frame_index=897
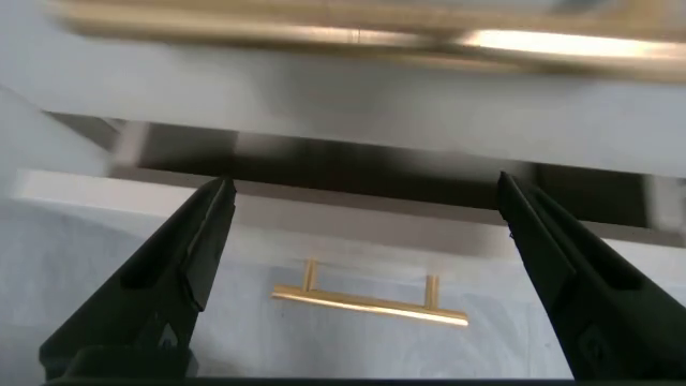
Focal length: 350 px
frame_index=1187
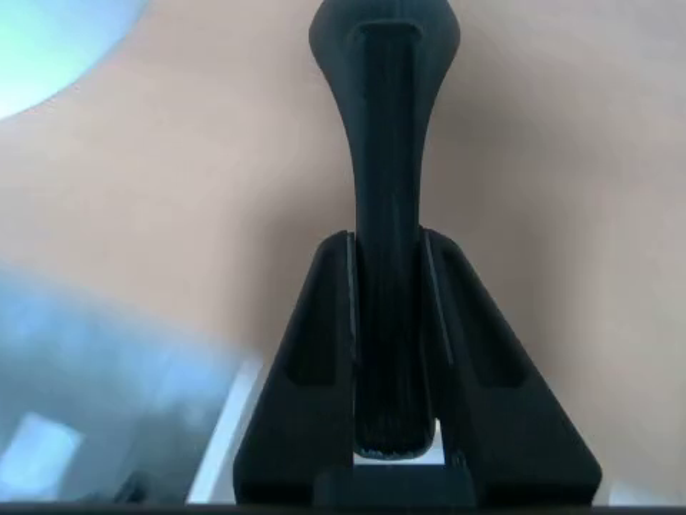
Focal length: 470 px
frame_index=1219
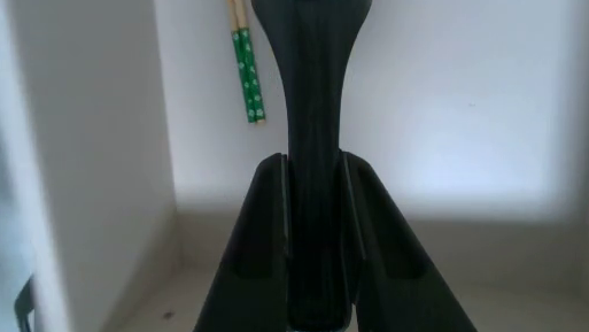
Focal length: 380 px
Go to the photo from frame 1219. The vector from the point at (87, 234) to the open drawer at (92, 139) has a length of 0.061 m.
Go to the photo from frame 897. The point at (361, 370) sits 0.654 m from the camera.
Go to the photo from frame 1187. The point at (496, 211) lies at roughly 0.199 m from the camera.
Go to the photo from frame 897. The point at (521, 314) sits 0.653 m from the camera.
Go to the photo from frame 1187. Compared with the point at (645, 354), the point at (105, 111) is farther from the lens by 0.046 m.
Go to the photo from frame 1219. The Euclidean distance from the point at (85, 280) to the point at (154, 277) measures 0.081 m.
